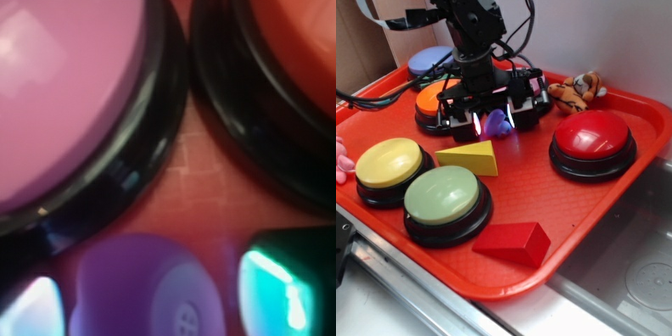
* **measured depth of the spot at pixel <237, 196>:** 7cm
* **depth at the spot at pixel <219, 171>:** 7cm
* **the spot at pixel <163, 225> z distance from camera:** 7cm
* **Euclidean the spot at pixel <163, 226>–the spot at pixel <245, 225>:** 2cm
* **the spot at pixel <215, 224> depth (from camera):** 7cm
